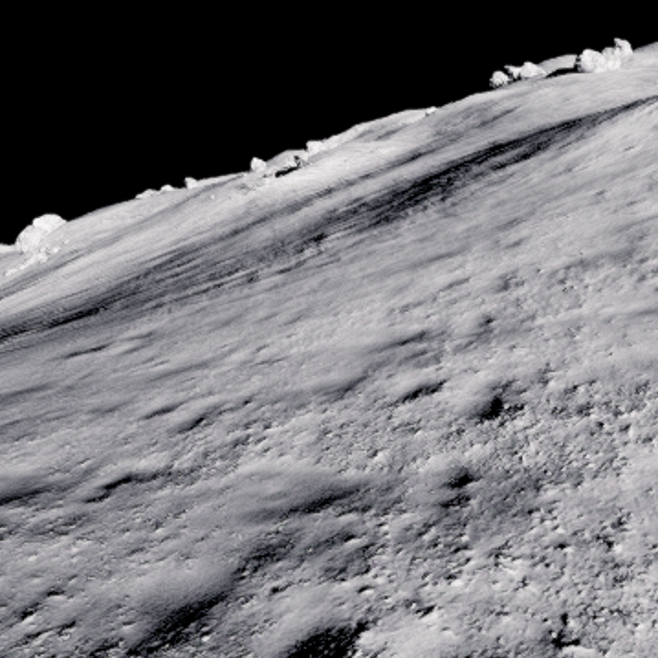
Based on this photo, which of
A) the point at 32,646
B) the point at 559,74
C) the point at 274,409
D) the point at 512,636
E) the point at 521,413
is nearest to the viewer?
the point at 512,636

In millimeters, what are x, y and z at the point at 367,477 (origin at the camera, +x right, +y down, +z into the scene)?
(401, 1544, 6110)

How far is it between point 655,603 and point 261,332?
350 inches

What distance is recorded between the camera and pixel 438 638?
3838 millimetres

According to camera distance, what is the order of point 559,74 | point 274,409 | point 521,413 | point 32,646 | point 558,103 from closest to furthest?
point 32,646 → point 521,413 → point 274,409 → point 558,103 → point 559,74

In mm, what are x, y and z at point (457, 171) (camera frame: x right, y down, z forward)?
(5306, -6522, 24177)

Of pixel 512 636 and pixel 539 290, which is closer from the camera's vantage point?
pixel 512 636

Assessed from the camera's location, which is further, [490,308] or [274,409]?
[490,308]

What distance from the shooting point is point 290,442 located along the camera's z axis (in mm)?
7147

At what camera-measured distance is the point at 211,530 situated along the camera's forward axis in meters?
5.65

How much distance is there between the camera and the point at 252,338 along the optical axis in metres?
11.6

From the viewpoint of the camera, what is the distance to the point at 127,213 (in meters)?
57.7

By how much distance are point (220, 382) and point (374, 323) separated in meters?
2.88

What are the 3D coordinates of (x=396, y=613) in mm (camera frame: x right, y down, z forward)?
(475, 1986, 4108)

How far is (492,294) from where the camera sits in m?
10.2

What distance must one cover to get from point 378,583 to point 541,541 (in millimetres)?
1321

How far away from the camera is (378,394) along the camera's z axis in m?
7.77

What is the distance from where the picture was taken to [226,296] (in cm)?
1646

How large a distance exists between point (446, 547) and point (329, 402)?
3.41 metres

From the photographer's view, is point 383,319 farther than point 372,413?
Yes

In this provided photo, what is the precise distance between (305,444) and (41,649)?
337cm

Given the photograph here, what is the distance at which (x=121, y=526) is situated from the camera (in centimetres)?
606

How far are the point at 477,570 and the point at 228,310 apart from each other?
35.6 ft
